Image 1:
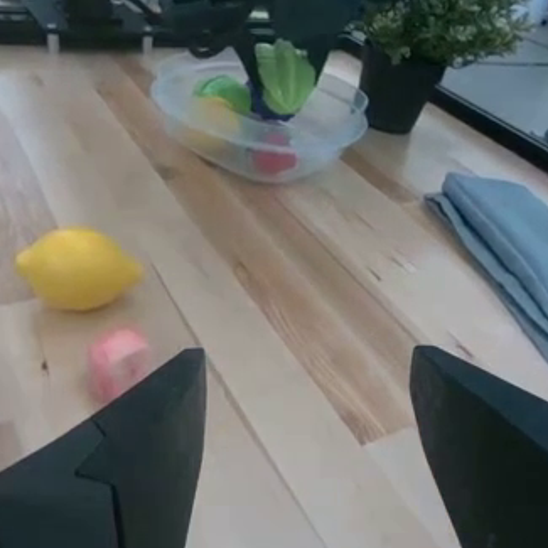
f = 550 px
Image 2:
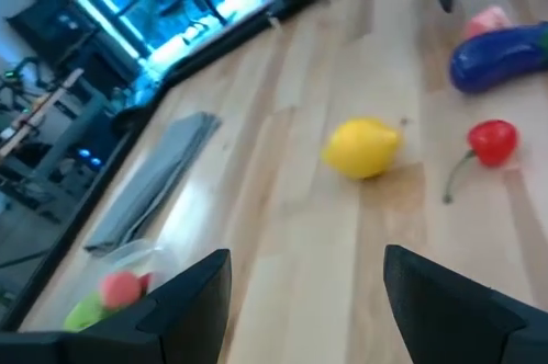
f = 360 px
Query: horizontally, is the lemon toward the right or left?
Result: right
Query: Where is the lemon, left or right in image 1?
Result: left
